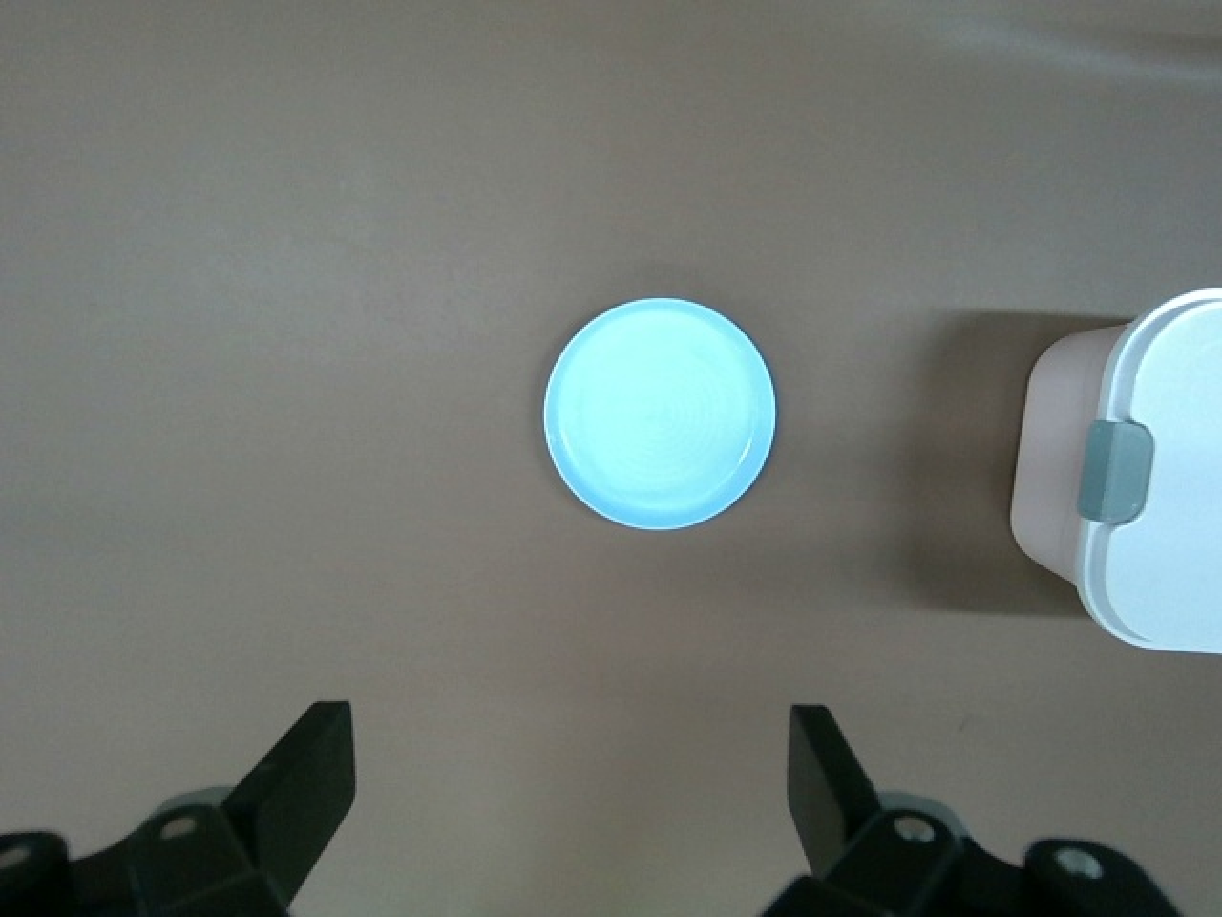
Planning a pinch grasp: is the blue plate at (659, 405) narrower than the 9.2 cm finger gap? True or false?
false

